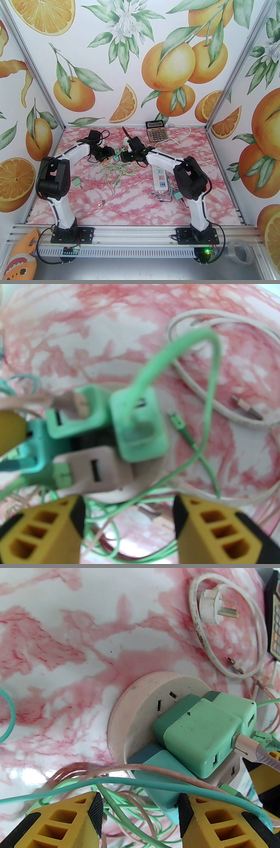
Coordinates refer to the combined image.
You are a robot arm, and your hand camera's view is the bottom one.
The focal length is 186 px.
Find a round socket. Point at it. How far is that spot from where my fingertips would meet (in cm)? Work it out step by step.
Where the fingertips would meet: pixel (129, 793), depth ≈ 9.2 cm
Round socket: pixel (139, 709), depth ≈ 11.8 cm
Ahead = object depth - fingertip depth = 11.8 - 9.2 = 2.6 cm
Right of the fingertips ≈ 0.5 cm
Down from the fingertips ≈ -4.5 cm
Distance = sqrt(ahead^2 + right^2 + down^2) = sqrt(2.6^2 + 0.5^2 + (-4.5)^2) = 5.2 cm
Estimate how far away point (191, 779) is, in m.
0.088
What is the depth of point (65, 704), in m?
0.120
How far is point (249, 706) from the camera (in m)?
0.112
